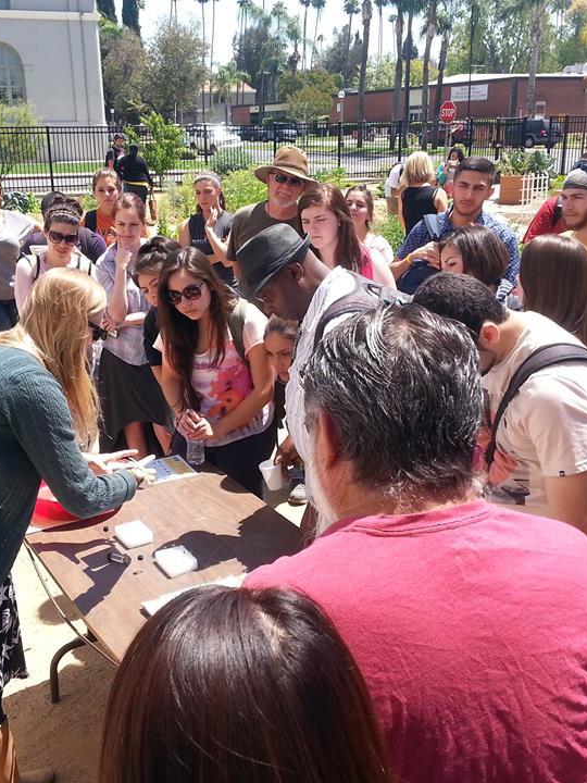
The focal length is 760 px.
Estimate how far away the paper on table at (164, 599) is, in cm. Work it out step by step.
Edges: (140, 610), (245, 575)
Real size ≈ 32.3 cm
Apparent size = √((245 - 140)² + (610 - 575)²) = 111 px
Distance from the camera = focal length · real size / apparent size = 760 · 32.3 / 111 = 221.2 cm
